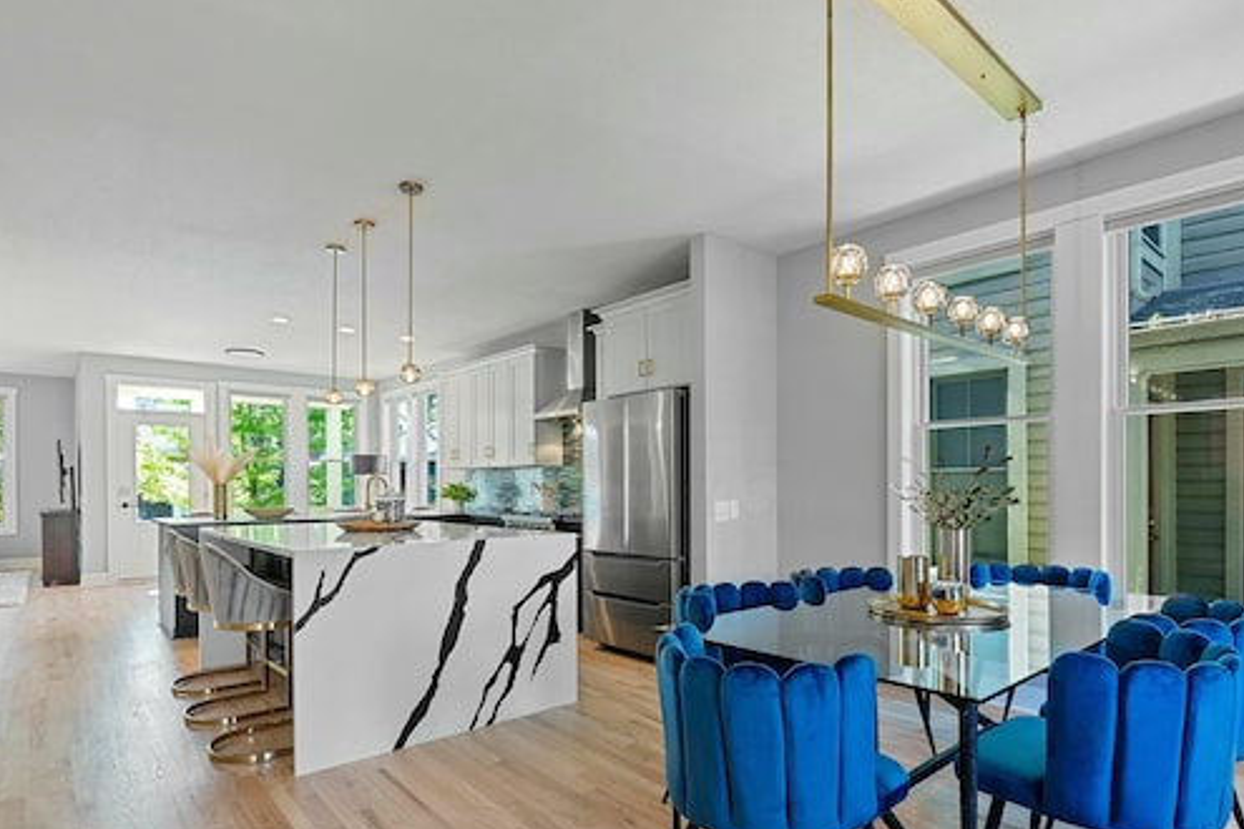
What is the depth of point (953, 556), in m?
2.49
